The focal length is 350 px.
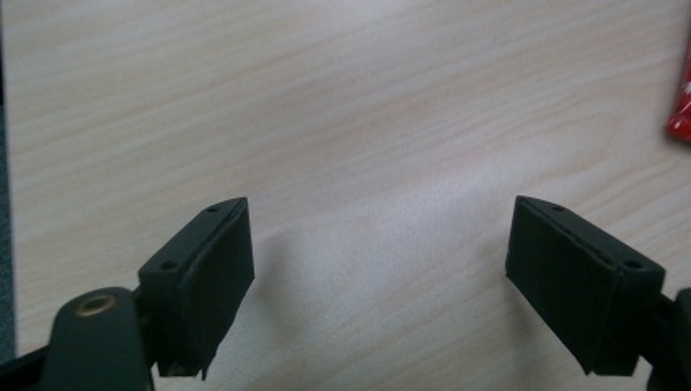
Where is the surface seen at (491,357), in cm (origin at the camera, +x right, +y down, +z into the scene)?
(4.1, 4.6, 9.8)

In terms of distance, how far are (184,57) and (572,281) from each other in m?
0.15

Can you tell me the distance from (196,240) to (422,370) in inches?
2.78

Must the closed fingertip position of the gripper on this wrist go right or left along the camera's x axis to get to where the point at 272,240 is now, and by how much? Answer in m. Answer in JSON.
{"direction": "left", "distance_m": 0.034}

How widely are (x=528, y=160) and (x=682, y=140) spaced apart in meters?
0.05

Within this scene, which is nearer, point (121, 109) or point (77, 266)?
point (77, 266)

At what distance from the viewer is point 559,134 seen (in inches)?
4.82

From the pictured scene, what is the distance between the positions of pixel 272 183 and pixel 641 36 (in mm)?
152

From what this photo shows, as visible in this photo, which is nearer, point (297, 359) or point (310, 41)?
point (297, 359)

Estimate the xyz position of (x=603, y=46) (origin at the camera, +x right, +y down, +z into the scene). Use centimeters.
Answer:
(10.0, -5.7, 13.5)

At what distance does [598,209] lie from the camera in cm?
11.2

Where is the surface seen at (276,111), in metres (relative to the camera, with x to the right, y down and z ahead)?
(-0.025, -0.031, 0.132)

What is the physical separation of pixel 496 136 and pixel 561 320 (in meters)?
0.07

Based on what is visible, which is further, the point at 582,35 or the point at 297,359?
the point at 582,35

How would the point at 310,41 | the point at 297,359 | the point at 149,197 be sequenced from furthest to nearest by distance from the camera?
1. the point at 310,41
2. the point at 149,197
3. the point at 297,359

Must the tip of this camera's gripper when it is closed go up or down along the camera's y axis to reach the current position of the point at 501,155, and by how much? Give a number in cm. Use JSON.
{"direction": "up", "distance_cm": 2.0}

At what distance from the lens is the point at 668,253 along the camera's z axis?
10.6cm

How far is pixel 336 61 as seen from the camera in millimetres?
139

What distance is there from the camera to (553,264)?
2.95 inches

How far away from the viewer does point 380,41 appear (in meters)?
0.14

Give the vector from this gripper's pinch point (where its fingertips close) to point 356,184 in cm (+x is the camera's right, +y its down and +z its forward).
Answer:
(-0.7, -1.0, 0.7)

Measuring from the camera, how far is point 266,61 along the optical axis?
141 mm

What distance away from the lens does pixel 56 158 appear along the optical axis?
0.13m

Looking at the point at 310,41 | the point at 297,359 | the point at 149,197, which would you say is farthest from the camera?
the point at 310,41

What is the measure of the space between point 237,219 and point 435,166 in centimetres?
6.9

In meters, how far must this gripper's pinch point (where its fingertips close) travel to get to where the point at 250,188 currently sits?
0.04

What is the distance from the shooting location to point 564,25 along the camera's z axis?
0.459 ft
